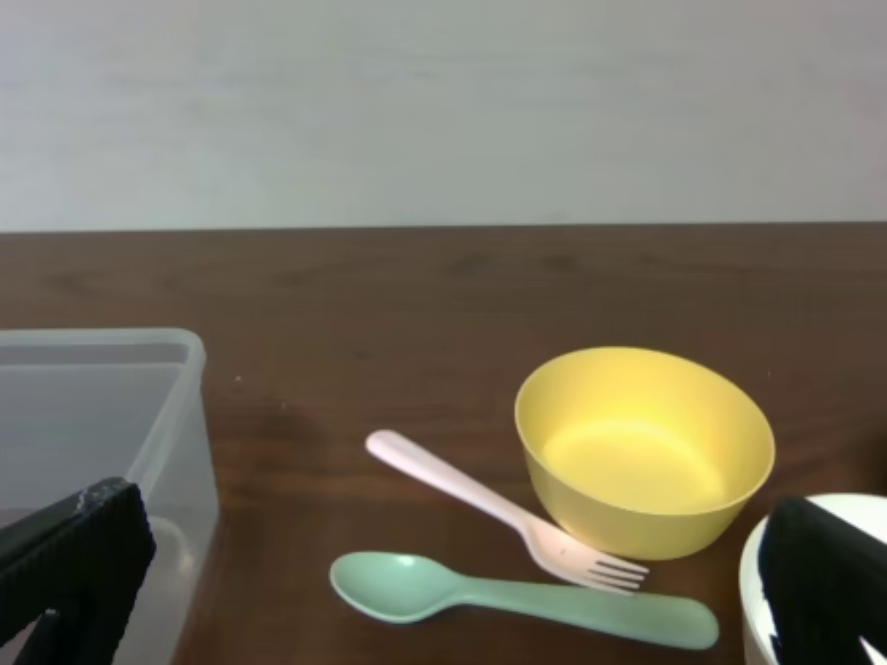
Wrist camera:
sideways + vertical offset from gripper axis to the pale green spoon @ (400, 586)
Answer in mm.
20 millimetres to the left; 151 millimetres down
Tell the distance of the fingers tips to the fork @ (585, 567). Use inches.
8.5 inches
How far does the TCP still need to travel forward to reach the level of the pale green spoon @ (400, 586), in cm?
12.7 centimetres
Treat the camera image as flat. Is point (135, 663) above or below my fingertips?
below
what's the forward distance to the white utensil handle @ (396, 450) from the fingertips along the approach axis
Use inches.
8.4 inches
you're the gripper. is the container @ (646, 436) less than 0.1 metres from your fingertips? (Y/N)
N
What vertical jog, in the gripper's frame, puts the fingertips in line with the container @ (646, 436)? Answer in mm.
144 millimetres down
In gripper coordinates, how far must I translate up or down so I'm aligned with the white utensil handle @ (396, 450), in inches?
5.7 inches down
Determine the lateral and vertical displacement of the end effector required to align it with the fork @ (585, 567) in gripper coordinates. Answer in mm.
61 millimetres to the right; 152 millimetres down
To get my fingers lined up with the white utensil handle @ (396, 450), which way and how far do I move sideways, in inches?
1.1 inches to the left
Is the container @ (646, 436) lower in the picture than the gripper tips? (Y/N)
N
